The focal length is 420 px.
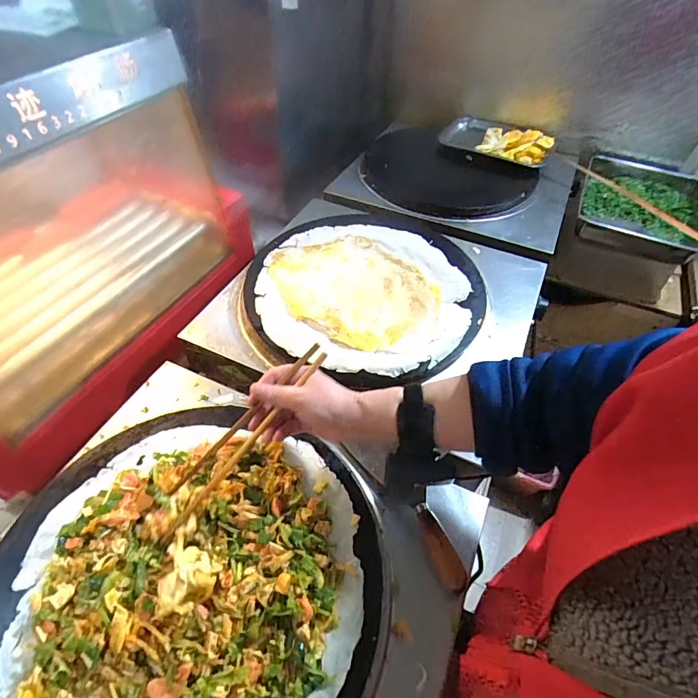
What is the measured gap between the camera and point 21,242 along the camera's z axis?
69.5 centimetres

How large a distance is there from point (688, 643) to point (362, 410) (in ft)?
0.959

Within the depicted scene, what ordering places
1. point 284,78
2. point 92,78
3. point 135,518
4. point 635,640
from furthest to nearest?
point 284,78 > point 92,78 > point 135,518 > point 635,640

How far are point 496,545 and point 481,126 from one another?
1.141 metres

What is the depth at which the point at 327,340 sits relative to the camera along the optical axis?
23.72 inches

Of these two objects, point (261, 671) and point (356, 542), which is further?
point (356, 542)

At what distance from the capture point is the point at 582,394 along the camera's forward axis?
1.140ft

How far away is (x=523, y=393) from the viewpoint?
14.89 inches

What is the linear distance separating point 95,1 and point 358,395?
585mm

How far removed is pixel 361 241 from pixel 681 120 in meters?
0.742

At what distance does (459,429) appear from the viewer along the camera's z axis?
407 millimetres

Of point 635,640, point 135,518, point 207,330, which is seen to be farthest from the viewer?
point 207,330

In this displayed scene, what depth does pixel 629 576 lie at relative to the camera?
7.97 inches

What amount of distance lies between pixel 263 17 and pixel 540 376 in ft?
2.769

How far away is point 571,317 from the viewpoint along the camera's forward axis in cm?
97.0

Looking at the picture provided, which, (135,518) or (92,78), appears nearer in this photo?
(135,518)

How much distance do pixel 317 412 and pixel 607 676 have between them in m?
0.301

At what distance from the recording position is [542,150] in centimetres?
93.7

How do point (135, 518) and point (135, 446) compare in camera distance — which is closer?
point (135, 518)

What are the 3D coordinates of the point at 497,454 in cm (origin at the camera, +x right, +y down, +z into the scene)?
(14.4, 10.3, 40.5)

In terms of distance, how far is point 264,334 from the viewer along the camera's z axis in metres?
0.618

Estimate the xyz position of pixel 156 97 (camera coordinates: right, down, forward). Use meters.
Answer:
(-0.265, -0.346, 0.573)

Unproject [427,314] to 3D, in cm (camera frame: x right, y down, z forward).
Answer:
(12.2, -5.4, 64.6)
